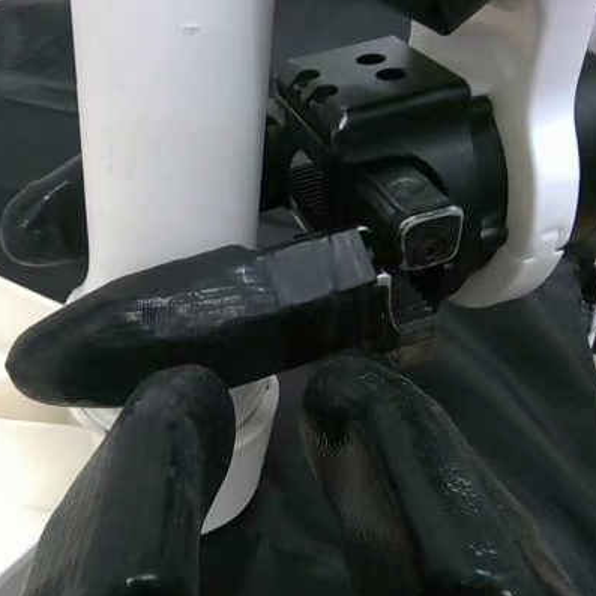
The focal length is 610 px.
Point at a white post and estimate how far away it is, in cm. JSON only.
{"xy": [170, 59], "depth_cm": 9.9}
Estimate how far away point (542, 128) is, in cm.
11.2
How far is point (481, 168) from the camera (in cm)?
11.9
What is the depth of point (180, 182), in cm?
11.0
